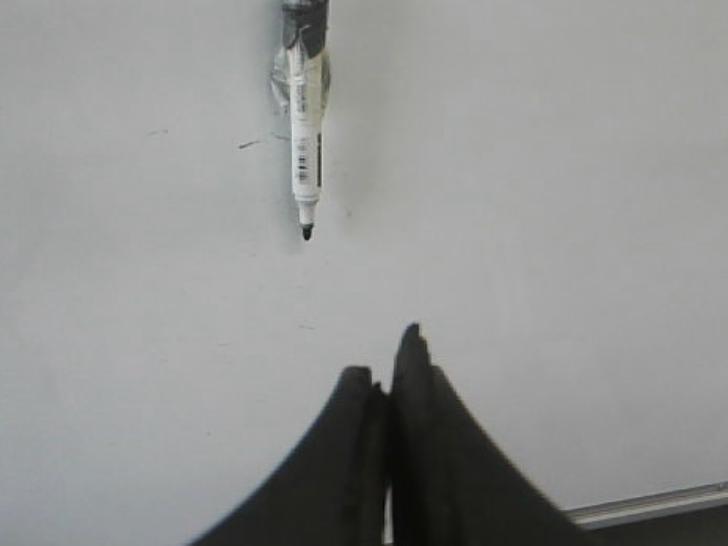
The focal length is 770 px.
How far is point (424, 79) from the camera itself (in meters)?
0.40

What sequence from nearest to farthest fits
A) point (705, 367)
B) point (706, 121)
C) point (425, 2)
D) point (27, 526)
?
1. point (425, 2)
2. point (706, 121)
3. point (27, 526)
4. point (705, 367)

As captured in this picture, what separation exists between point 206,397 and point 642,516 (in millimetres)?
299

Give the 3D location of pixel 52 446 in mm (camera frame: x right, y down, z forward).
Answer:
(-173, 96, 442)

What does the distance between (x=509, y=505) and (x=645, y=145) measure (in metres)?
0.39

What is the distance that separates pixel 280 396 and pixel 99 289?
11.7cm

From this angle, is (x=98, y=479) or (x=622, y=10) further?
(x=98, y=479)

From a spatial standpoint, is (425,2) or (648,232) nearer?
(425,2)

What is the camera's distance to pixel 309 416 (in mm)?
462

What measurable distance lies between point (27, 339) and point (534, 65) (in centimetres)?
30.6

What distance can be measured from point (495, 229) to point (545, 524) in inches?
14.54

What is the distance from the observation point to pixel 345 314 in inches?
17.41

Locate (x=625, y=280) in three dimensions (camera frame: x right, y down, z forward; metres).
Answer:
(0.157, 0.004, 0.459)

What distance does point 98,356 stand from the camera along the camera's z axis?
1.402 ft

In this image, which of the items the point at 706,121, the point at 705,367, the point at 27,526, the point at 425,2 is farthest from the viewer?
the point at 705,367

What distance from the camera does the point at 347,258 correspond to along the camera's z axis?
430 mm

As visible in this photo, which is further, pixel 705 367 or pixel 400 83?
pixel 705 367

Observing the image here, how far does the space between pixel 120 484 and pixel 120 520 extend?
25mm

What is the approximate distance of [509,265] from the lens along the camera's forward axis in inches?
17.58

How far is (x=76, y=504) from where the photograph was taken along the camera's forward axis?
45.8 centimetres

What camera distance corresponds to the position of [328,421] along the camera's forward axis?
105 millimetres

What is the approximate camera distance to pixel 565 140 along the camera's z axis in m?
0.42

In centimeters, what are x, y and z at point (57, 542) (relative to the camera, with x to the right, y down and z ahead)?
(-17.8, 15.6, 46.5)
